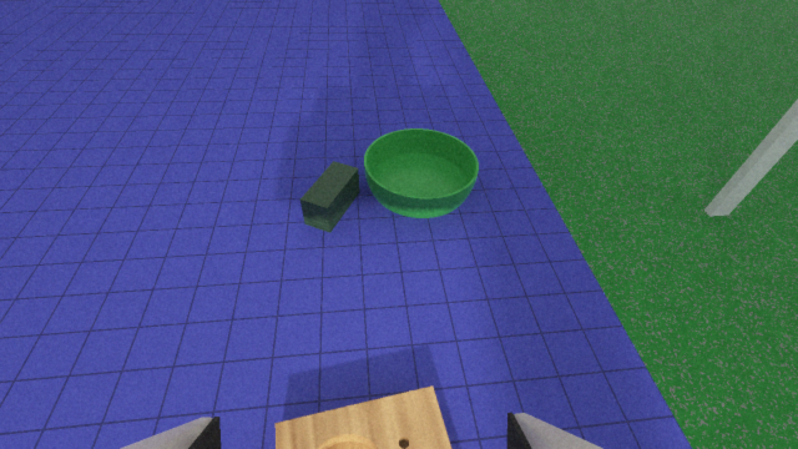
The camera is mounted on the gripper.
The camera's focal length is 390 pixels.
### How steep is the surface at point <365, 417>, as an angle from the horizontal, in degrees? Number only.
0

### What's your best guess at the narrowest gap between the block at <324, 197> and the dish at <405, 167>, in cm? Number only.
0.5

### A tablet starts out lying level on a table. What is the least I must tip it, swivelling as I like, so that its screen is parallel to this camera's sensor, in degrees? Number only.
44

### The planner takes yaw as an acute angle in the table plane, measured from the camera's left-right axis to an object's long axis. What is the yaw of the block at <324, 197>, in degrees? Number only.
68

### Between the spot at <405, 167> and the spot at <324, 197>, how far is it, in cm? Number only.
9.2

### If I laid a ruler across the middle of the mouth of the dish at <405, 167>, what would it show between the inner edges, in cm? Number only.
8.8

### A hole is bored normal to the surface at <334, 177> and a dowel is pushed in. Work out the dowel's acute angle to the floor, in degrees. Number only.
90

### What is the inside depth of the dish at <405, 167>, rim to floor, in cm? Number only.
2.2

